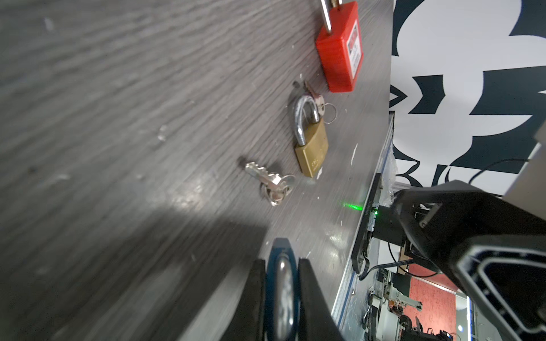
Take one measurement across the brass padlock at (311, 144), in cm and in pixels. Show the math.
Real size ≈ 5.3 cm
Edges: (310, 96), (312, 177)
Size in pixels = √((312 − 310)² + (177 − 96)²) = 81 px
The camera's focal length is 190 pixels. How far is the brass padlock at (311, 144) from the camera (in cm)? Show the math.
Depth = focal length × real size / size in pixels = 190 × 5.3 / 81 = 12.4 cm
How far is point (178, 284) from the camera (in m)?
0.074
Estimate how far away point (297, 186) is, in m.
0.144
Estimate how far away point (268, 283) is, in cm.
7.6
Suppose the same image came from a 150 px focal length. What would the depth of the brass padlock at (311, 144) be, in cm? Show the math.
Depth = focal length × real size / size in pixels = 150 × 5.3 / 81 = 9.8 cm
